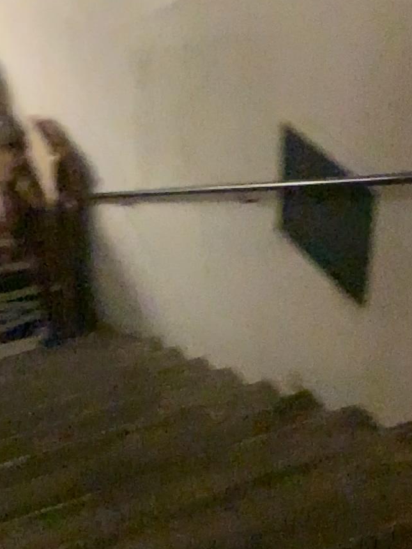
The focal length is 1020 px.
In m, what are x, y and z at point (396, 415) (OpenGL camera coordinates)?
(0.62, -0.45, -3.28)

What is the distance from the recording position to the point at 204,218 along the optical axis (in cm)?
423

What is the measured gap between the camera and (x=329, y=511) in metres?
2.85

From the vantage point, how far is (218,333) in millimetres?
4365

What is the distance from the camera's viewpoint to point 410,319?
10.1 feet

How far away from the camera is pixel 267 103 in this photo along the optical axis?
3.51 meters

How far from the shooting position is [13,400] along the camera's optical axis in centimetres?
484

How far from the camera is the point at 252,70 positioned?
3516 mm

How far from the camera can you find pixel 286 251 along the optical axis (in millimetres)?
3699

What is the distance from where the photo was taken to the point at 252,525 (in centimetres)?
286
